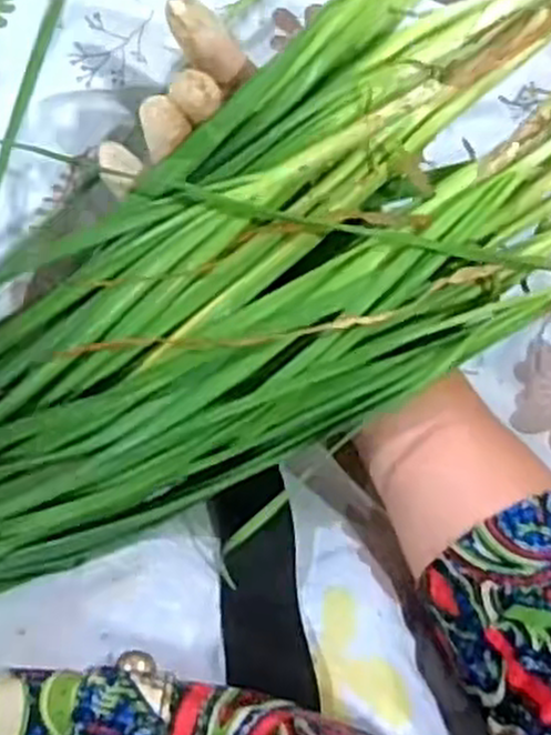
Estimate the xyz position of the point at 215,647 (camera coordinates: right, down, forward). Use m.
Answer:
(-0.023, 0.096, 0.312)

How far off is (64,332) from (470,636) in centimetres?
19.0

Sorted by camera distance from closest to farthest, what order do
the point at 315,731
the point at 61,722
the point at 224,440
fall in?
1. the point at 61,722
2. the point at 315,731
3. the point at 224,440

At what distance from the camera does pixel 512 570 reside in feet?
1.095

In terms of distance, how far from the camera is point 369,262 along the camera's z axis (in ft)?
1.052

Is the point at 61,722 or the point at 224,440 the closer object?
the point at 61,722

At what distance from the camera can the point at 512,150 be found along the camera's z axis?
0.322 m

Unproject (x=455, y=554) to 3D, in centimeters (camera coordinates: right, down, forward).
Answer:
(6.4, 6.7, 34.3)

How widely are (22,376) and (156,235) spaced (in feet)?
0.270

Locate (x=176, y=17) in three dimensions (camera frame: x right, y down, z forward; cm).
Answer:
(-3.8, -13.6, 31.2)

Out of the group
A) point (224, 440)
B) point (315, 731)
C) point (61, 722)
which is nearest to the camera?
point (61, 722)

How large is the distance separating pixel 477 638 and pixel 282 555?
2.97 inches

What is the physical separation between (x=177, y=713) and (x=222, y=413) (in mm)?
110

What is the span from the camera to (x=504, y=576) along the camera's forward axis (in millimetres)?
334

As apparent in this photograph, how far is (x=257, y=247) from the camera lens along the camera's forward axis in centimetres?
32.3

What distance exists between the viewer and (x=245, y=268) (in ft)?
1.067

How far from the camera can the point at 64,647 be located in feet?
0.978

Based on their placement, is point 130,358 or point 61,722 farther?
point 130,358

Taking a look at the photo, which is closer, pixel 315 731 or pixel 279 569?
pixel 315 731

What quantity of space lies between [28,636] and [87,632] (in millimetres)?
25

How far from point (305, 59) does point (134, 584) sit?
21.2cm

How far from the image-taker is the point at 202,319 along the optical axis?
0.329 m

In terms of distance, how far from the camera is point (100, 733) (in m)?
0.233
